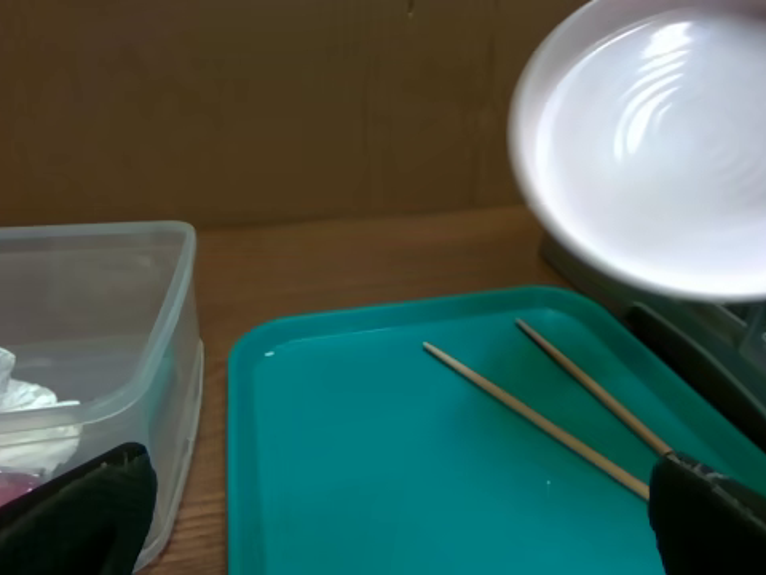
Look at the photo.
What's the distance between the gripper's fingertips and the chopstick located at (490,388)? Answer in centimeters. Format: JSON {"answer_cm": 28.1}
